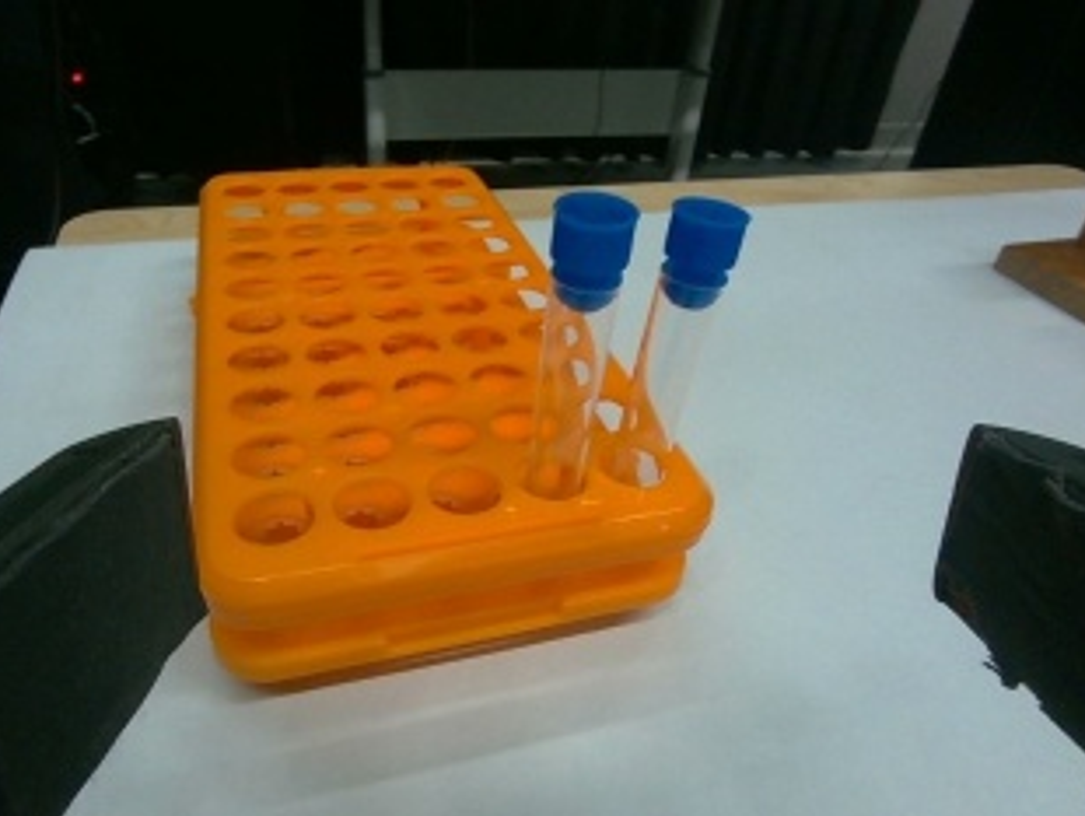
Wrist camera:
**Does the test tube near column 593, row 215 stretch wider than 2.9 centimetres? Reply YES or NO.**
NO

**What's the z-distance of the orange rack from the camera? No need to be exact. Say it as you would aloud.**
seventeen centimetres

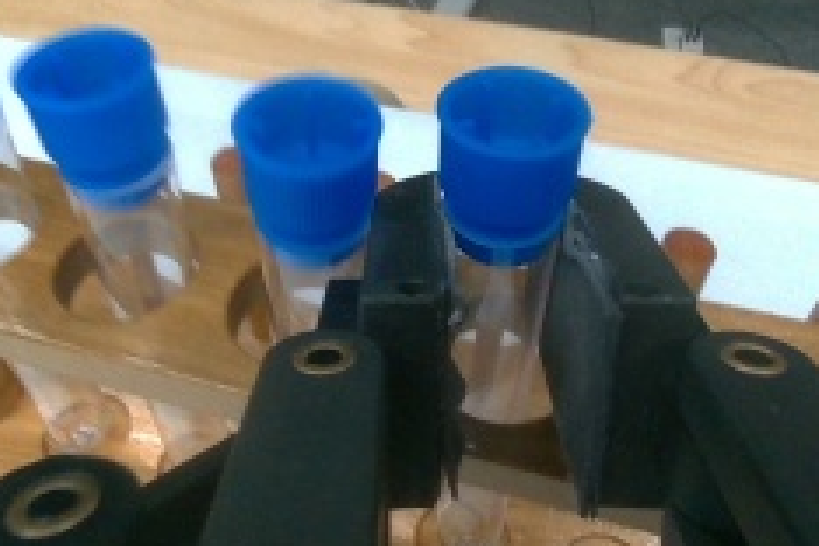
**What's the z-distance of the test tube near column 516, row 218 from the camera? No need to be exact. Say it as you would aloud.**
seven centimetres

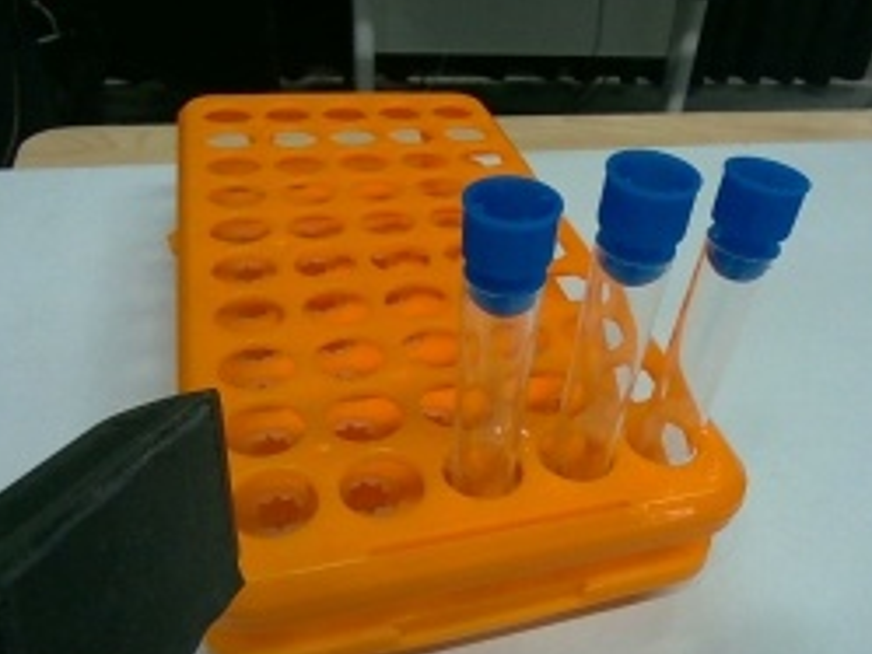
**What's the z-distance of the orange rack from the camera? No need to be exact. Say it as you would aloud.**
fifteen centimetres

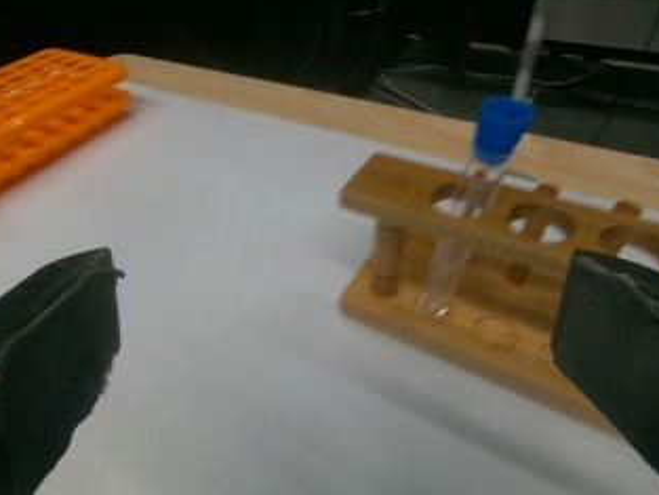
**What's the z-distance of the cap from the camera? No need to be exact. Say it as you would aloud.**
fifteen centimetres

